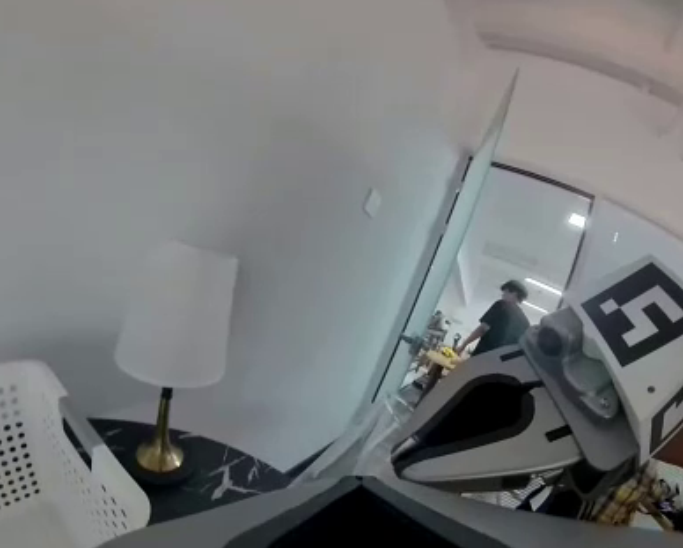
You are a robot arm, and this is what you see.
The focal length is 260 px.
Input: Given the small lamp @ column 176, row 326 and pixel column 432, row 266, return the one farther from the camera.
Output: pixel column 432, row 266
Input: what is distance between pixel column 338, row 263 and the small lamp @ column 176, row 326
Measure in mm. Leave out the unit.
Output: 705
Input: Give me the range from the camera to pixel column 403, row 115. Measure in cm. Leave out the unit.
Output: 102.8
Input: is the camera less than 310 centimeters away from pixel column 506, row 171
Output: Yes.
